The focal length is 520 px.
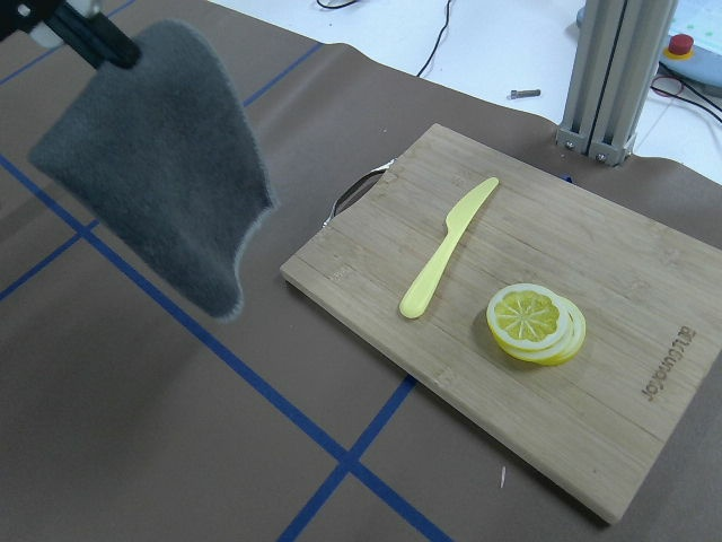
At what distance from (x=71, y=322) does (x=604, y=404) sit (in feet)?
1.572

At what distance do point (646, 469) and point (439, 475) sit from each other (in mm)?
137

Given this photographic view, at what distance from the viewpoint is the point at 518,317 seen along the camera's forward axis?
40.0 centimetres

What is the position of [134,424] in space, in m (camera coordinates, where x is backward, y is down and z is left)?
(-0.436, 0.129, 0.190)

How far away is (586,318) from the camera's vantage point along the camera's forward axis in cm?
41.1

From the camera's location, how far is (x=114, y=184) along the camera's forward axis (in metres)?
0.301

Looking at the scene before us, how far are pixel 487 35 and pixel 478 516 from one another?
756 mm

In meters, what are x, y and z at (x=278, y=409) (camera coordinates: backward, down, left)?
(-0.424, 0.114, 0.069)

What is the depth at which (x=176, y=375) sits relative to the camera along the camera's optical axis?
0.457 metres

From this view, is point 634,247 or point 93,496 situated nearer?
point 93,496

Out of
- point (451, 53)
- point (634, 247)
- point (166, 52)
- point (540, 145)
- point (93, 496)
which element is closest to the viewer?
point (166, 52)

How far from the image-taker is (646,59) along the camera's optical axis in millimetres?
419

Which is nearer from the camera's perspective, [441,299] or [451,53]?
[441,299]

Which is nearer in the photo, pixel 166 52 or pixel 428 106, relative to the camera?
pixel 166 52

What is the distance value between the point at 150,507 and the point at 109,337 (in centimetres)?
17.0

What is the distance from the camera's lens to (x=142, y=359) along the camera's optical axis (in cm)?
47.2

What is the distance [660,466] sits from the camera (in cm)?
35.6

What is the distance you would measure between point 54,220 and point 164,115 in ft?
1.225

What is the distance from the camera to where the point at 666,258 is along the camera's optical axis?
43.2cm

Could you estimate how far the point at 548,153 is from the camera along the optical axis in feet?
1.759

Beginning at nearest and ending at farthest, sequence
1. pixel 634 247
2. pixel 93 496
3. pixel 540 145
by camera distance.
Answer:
1. pixel 93 496
2. pixel 634 247
3. pixel 540 145

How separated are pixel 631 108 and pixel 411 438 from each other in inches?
13.41

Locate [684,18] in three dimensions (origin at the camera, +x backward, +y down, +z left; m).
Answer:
(-0.720, -0.348, -0.447)
